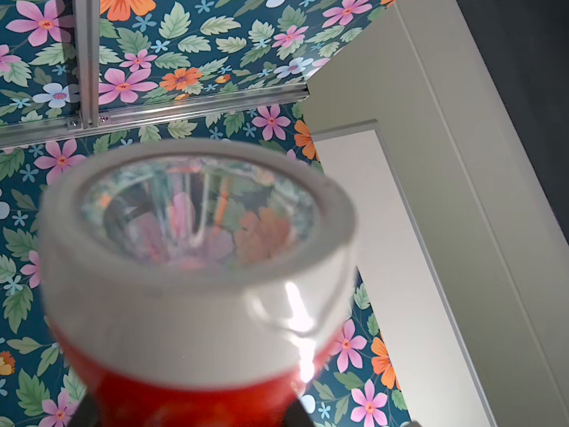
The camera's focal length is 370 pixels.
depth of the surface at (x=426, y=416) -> 107.2 cm
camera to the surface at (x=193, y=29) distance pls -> 53.6 cm
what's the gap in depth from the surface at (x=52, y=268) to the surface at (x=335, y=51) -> 73.2 cm
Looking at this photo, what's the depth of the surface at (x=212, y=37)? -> 57.3 cm
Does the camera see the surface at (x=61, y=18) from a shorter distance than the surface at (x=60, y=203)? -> No
